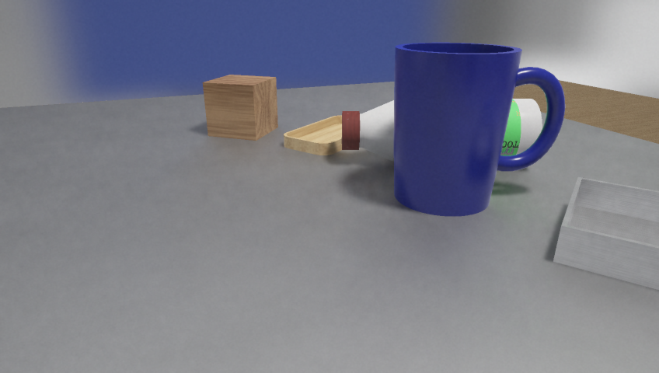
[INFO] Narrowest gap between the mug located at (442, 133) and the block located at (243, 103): 0.153 metres
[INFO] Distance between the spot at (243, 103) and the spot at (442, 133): 0.211 metres
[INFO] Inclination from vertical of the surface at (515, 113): 46 deg
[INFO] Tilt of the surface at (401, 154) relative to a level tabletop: 87 deg
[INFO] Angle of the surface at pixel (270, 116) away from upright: 0 deg
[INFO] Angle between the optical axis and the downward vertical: 68 deg
